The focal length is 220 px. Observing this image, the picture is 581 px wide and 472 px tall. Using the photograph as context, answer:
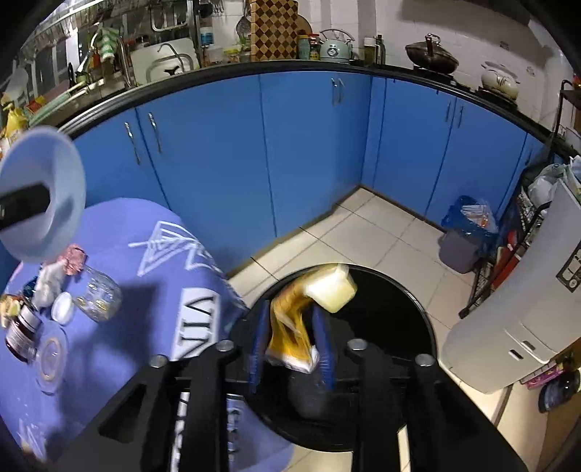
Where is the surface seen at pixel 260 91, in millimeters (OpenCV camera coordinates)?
(-90, -470, 555)

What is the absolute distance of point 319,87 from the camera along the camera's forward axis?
2.204 feet

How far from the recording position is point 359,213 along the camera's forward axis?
47.28 inches

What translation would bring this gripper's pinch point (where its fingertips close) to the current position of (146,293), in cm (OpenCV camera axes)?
(-13.8, 0.9, 4.7)

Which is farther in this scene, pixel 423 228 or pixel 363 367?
pixel 423 228

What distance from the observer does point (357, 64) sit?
100.4 cm

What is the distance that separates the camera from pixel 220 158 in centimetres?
60.3

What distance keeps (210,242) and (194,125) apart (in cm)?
40.1

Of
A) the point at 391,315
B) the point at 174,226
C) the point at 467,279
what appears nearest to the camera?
the point at 174,226

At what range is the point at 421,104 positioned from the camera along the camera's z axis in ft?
2.480

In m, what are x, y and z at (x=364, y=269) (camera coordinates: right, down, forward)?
(0.093, 0.030, 0.269)

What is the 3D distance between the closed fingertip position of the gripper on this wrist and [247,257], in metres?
0.838

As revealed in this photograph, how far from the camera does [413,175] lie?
1025 mm

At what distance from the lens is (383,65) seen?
107.4 centimetres

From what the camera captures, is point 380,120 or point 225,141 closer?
point 225,141

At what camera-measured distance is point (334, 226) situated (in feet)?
3.707

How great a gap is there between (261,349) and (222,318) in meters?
0.105

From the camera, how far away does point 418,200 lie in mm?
1083

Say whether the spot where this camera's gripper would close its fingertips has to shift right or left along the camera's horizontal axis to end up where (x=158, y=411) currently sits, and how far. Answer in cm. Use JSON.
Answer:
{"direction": "left", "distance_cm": 3.8}

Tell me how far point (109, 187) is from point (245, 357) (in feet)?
1.864

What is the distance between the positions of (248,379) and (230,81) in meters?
0.663

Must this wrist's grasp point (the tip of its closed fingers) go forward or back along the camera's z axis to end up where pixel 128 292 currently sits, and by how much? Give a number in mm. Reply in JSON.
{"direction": "forward", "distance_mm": 48}

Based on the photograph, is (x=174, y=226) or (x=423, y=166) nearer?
(x=174, y=226)

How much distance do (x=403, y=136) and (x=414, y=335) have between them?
1.073 meters

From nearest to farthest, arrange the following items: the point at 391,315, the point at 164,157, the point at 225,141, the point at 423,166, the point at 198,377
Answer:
the point at 198,377 < the point at 391,315 < the point at 164,157 < the point at 225,141 < the point at 423,166

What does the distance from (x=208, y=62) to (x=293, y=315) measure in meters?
1.122

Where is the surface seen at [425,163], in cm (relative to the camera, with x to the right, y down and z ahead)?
(69.3, -42.2, 93.1)
